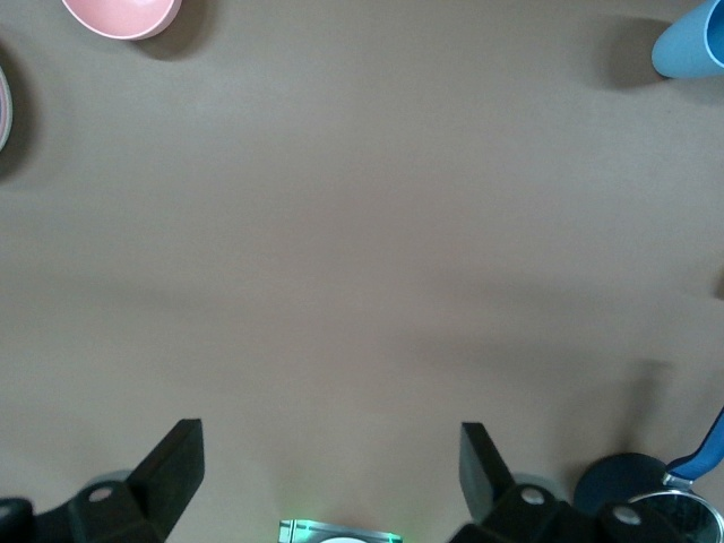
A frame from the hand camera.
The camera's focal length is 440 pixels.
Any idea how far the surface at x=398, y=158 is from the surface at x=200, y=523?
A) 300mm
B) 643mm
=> B
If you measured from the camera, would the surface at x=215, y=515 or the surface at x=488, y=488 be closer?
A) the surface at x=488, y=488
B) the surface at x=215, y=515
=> A
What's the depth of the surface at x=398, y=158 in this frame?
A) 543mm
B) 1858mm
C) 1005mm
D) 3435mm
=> A
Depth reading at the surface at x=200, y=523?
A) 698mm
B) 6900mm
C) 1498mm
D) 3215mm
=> A
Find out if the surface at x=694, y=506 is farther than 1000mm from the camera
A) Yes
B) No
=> B
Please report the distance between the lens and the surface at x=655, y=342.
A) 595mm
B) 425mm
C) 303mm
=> A
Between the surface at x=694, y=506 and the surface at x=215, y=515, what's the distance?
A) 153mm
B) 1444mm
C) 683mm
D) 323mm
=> C
